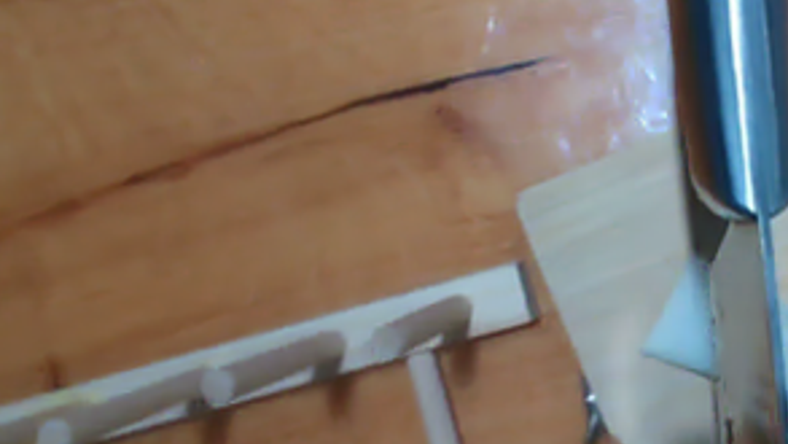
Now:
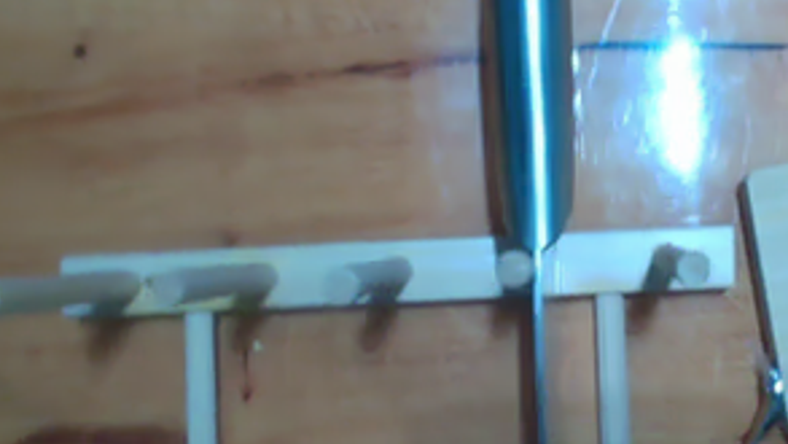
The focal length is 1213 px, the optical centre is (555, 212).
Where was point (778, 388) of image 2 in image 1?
[593, 399]
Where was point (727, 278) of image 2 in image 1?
[515, 305]
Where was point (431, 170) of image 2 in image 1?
[228, 261]
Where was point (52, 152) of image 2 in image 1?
out of view
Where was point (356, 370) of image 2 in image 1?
out of view
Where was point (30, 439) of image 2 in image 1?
out of view
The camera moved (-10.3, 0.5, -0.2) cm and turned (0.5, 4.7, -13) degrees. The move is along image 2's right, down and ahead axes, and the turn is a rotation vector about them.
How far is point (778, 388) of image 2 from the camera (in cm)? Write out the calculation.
Same point in image 1: (593, 399)
Lens distortion: small
Without the rotation = (593, 399) rotated by (-0.5, -4.7, 13) degrees = (450, 403)
Disparity in x = 450 - 778 = -328 px
Pixels from centre = 450 - 555 = -105 px
Depth = (focal length * move right - pixels from centre * move ahead) / disparity = (1213 * (-10.3) - (-105) * (-0.2)) / (-328) = (-12493.9 - 21) / (-328) = -12514.9 / (-328) = 38.2 cm
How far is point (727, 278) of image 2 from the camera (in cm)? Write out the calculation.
Same point in image 1: (515, 305)
Lens distortion: small
Without the rotation = (515, 305) rotated by (-0.5, -4.7, 13) degrees = (394, 293)
Disparity in x = 394 - 727 = -333 px
Pixels from centre = 394 - 555 = -161 px
Depth = (focal length * move right - pixels from centre * move ahead) / disparity = (1213 * (-10.3) - (-161) * (-0.2)) / (-333) = (-12493.9 - 32.2) / (-333) = -12526.1 / (-333) = 37.6 cm
